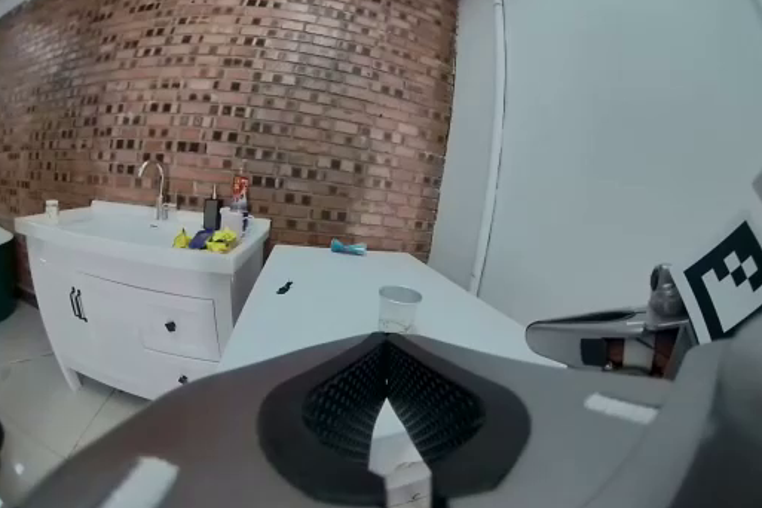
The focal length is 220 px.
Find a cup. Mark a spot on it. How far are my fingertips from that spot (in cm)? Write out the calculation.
Where the fingertips would meet: pixel (400, 326), depth ≈ 11.0 cm
Cup: pixel (392, 323), depth ≈ 34.5 cm
Forward = object depth - fingertip depth = 34.5 - 11.0 = 23.5 cm
Right of the fingertips ≈ 0.5 cm
Down from the fingertips ≈ 10.9 cm
Straight-line distance = √(forward² + right² + down²) = √(23.5² + 0.5² + 10.9²) = 25.9 cm
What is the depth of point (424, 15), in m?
0.99
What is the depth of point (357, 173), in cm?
103.5
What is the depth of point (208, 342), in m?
0.52
